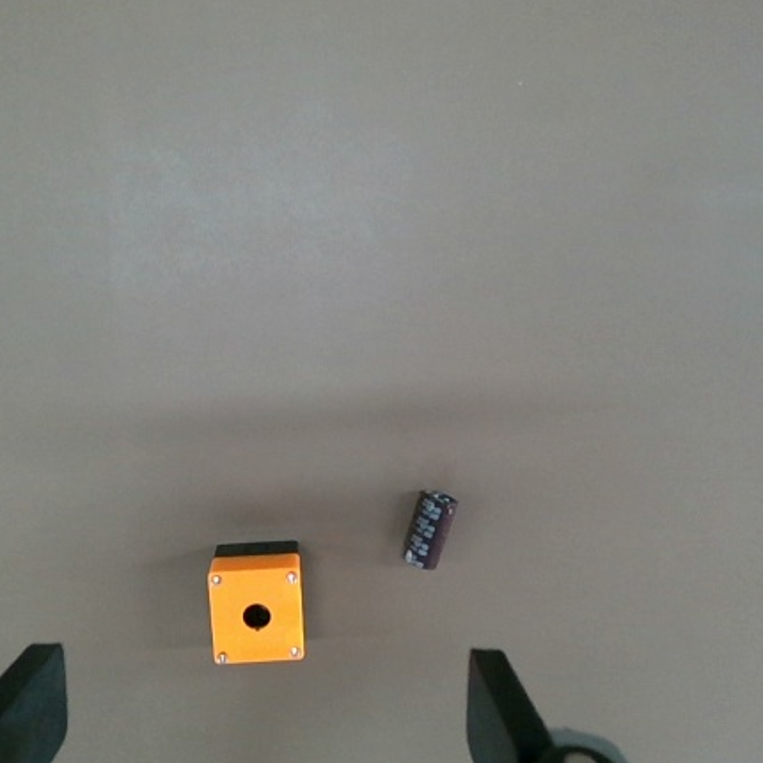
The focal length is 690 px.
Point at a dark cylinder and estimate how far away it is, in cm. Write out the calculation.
Position in the image: (435, 529)
Opposite edges: (418, 566), (440, 491)
Size in the image = √((440 − 418)² + (566 − 491)²) = 78 px
Real size ≈ 6.6 cm
Distance from the camera = focal length × real size / size in the image = 690 × 6.6 / 78 = 58.4 cm
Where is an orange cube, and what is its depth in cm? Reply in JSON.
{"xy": [256, 613], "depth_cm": 54.7}
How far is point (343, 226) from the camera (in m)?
0.549
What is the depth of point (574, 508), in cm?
60.3
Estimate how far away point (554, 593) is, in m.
0.617
